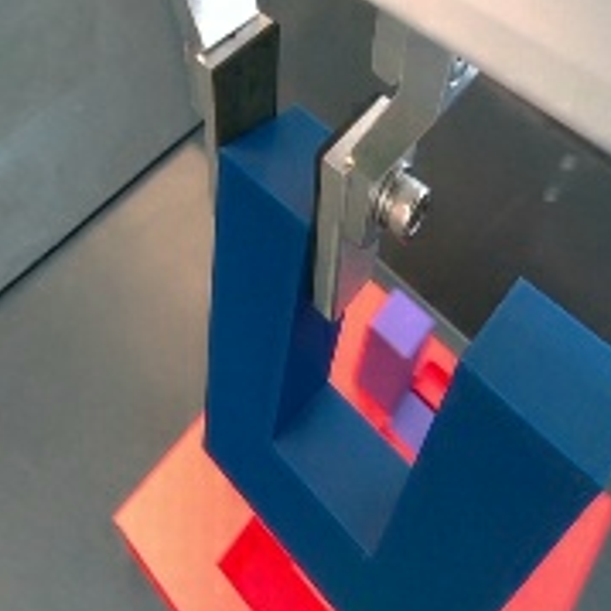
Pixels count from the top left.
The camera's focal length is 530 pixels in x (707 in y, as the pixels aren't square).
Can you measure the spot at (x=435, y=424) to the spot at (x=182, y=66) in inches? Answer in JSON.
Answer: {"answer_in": 20.0}
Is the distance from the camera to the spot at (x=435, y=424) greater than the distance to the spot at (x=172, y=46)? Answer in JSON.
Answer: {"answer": false}
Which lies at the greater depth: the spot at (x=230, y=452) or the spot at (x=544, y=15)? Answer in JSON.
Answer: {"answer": "spot at (x=230, y=452)"}
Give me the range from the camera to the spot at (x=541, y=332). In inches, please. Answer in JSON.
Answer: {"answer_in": 4.7}
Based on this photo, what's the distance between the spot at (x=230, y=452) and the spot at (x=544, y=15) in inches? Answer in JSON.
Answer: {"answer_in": 5.7}
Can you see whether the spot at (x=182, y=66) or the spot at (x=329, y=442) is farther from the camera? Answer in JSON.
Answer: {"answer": "spot at (x=182, y=66)"}
